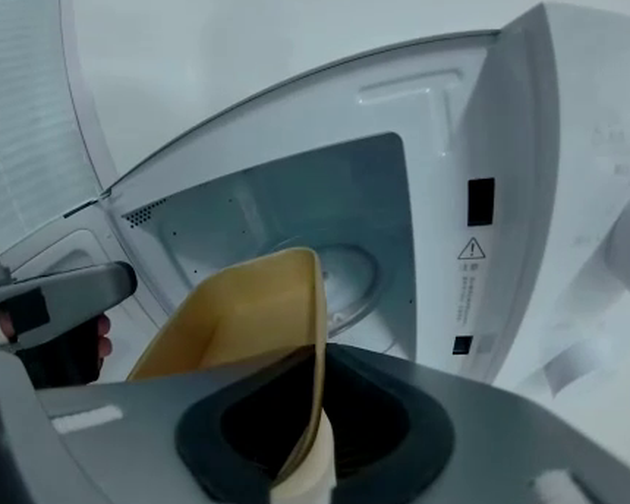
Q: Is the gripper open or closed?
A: The gripper is closed on the rim of a yellowish container.
Q: distance camera the spot at pixel <312, 98>
A: Close to 0.089 m.
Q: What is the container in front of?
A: The container is in front of the open microwave.
Q: For this photo, is the spot at pixel <352, 208> or the spot at pixel <156, 325> closer to the camera?
A: It looks like the spot at pixel <156, 325> is nearer.
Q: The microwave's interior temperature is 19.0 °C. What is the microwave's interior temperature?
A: 19.0 °C
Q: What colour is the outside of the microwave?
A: White or pale grey.
